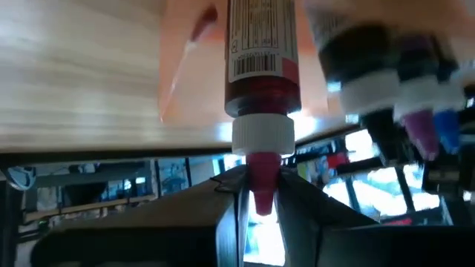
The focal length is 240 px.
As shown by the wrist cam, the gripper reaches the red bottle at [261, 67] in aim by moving up.
